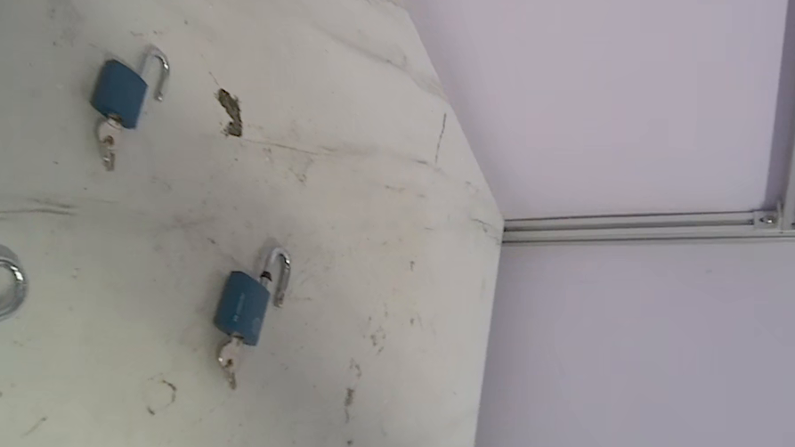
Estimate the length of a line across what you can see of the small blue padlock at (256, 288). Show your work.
True size ~ 8.4 cm
Opposite edges: (217, 356), (280, 247)
Apparent size = sqrt((280 - 217)**2 + (356 - 247)**2) = 126 px
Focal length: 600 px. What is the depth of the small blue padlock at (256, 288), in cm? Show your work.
Distance from the camera = focal length * true size / apparent size = 600 * 8.4 / 126 = 40.0 cm
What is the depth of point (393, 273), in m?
0.600
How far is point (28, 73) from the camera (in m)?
0.276
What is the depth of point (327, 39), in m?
0.503
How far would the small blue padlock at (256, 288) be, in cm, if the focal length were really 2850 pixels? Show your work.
Distance from the camera = focal length * true size / apparent size = 2850 * 8.4 / 126 = 190.0 cm
